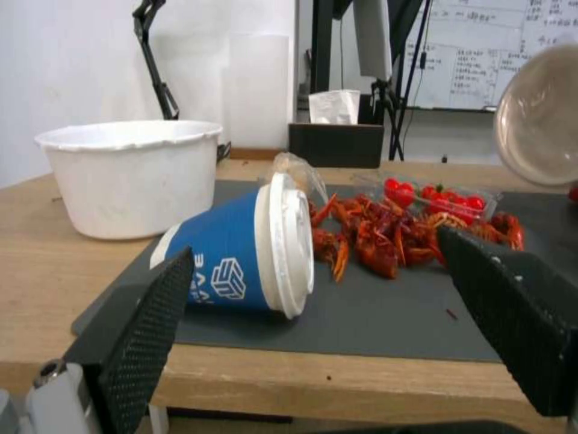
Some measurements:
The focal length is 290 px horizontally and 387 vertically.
Input: How far is point (319, 100) from me, looking through this camera (centimetres)? A rough figure will do.
Output: 73 centimetres
Input: Find the distance between point (251, 62) and point (444, 205). In centimetres, please. A rough figure will do.
Output: 51 centimetres
Input: What is the range offset of point (251, 62) behind point (444, 205) (centimetres)? A rough figure will do.
Output: 32 centimetres
Input: What is the true 3D distance from point (319, 100) to point (194, 188) (centimetres)? A rough figure will do.
Output: 44 centimetres
Input: What's the 3D distance point (453, 17) to point (144, 228) (centimetres)? A rough figure will do.
Output: 262 centimetres
Input: Is it the case that point (144, 228) is closer to the camera than point (453, 17)?
Output: Yes
Input: Under 31 centimetres from the camera, point (296, 395)?
Output: Yes
